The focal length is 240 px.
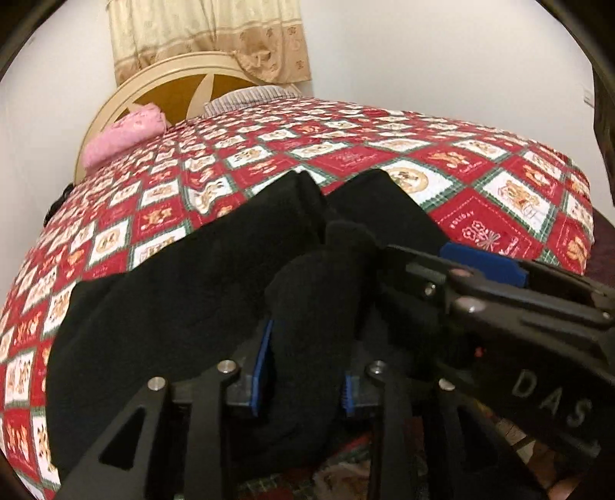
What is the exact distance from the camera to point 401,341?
0.319 ft

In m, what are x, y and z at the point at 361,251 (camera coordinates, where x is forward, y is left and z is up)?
(0.104, -0.027, 0.005)

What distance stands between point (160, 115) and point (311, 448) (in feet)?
5.308

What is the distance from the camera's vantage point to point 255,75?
1.292m

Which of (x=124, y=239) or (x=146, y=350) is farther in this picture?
(x=124, y=239)

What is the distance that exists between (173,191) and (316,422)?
0.388 meters

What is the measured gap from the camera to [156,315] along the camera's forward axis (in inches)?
4.38

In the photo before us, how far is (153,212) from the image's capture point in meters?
0.301

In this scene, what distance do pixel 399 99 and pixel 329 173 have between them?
172.5 centimetres

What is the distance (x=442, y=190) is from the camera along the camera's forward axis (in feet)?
0.595

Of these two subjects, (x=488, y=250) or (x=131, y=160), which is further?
(x=131, y=160)

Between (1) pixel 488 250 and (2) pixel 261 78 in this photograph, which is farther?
(2) pixel 261 78

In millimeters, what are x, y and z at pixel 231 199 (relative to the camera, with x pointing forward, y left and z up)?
(276, 86, 78)

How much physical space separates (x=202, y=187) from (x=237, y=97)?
1.247 m

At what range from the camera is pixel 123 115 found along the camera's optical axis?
1042 mm

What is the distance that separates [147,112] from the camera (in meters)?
0.997

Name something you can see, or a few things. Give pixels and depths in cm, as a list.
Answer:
- pink pillow (123,137): 89.6 cm
- bed (481,204): 16.0 cm
- black pants (185,292): 12.0 cm

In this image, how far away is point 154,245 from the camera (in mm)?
241
